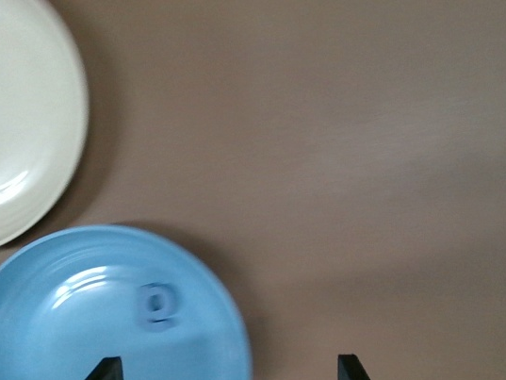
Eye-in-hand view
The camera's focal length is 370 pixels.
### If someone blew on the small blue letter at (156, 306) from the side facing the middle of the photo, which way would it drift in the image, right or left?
left

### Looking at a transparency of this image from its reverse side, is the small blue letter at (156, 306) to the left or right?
right

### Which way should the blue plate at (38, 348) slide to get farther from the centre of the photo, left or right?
left

